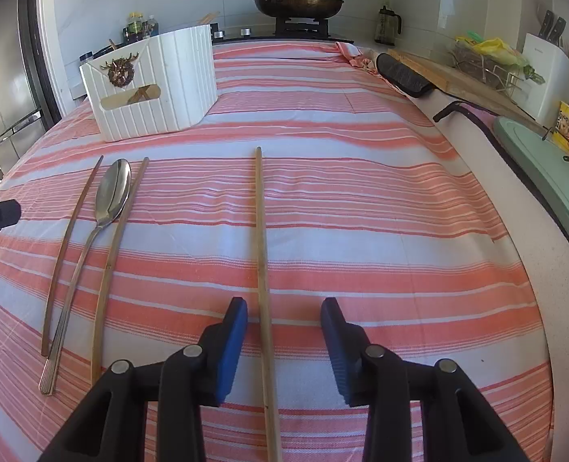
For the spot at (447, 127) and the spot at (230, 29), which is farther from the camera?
spot at (230, 29)
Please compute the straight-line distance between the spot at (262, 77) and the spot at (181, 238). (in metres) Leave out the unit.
0.380
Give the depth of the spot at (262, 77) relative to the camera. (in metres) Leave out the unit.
0.398
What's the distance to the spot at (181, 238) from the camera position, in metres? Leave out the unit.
0.155
